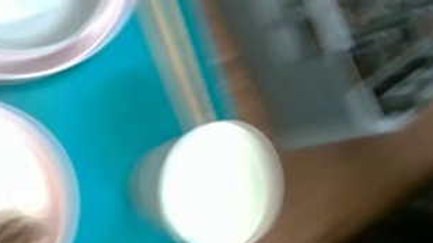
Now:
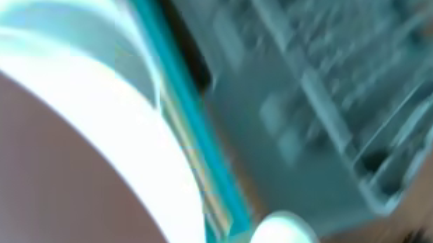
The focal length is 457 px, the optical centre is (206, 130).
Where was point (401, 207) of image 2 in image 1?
out of view
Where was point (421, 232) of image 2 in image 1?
out of view
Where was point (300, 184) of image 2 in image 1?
[291, 87]
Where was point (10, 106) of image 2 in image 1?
out of view
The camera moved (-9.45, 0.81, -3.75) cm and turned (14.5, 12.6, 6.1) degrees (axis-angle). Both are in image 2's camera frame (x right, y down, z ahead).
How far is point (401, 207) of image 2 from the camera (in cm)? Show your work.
Match in image 1: out of view, so can't triangulate
Depth by eye ≈ 59.9 cm
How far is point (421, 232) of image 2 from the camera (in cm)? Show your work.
Match in image 1: out of view, so can't triangulate
Depth by eye ≈ 60.1 cm
